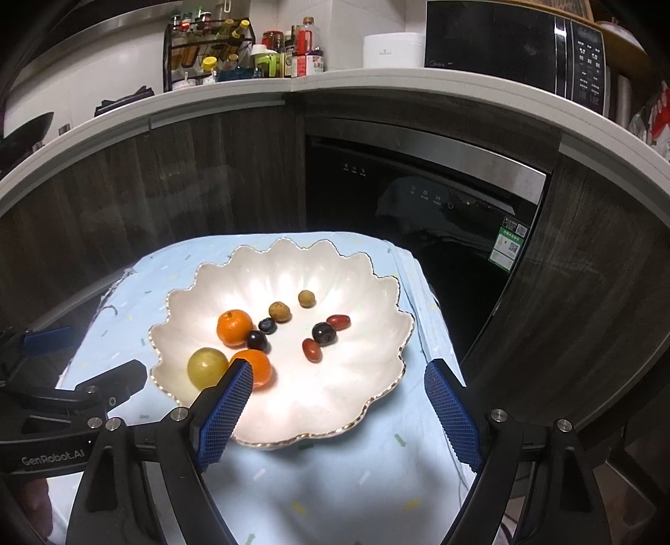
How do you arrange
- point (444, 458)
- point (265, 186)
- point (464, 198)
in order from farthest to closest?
point (265, 186) → point (464, 198) → point (444, 458)

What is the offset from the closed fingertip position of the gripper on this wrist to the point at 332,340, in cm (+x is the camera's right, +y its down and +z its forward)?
(-0.8, 2.4, 16.8)

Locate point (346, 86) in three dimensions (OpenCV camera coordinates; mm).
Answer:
(16, -413, 408)

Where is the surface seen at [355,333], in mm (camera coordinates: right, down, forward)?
(21, 55, 310)

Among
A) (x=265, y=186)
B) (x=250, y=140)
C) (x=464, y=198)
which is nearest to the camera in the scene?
(x=464, y=198)

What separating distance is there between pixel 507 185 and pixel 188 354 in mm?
491

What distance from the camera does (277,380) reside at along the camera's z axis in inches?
10.36

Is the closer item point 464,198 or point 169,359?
point 169,359

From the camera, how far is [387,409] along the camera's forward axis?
0.24 metres

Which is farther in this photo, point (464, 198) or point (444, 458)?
point (464, 198)

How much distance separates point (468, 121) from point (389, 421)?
42.8cm

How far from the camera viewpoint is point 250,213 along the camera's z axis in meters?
0.70

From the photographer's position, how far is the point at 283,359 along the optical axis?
285 mm

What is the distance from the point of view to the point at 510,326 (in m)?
0.40

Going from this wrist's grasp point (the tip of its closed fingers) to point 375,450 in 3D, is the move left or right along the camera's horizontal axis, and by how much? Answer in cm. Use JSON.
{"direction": "right", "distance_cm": 3.4}

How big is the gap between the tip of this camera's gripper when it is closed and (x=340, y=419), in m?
0.10

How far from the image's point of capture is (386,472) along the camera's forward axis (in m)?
0.19

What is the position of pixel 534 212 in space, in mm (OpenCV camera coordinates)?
(291, -113, 287)

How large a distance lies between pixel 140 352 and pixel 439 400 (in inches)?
14.51

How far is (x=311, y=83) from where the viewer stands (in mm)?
471

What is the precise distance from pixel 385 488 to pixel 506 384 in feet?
1.34

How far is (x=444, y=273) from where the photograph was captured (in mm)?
483

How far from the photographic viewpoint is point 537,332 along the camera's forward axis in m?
0.35

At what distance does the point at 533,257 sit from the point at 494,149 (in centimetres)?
17.7

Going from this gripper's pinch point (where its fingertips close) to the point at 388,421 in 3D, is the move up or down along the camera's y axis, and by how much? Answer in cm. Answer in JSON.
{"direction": "down", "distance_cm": 9.7}

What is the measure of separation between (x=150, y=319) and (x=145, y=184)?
14.10 inches
